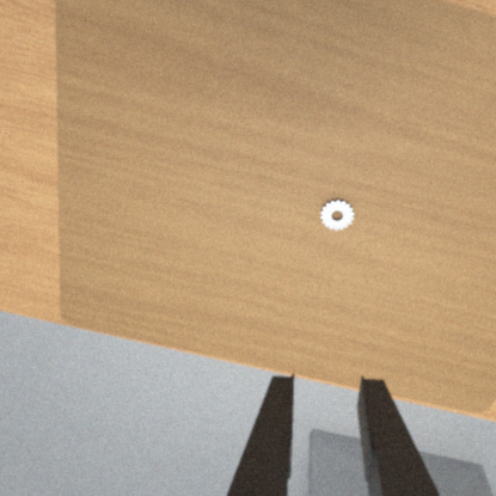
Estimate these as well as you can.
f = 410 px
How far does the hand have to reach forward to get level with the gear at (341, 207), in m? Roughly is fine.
The gripper's remaining advance to be level with the gear at (341, 207) is 0.26 metres.

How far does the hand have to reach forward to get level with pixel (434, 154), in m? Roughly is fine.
The gripper's remaining advance to be level with pixel (434, 154) is 0.27 metres.

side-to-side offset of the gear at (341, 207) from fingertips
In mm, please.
The arm's lateral step to align the jaws with the gear at (341, 207) is 27 millimetres right.

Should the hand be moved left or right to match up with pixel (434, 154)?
Compared with the jaws, pixel (434, 154) is off to the right.

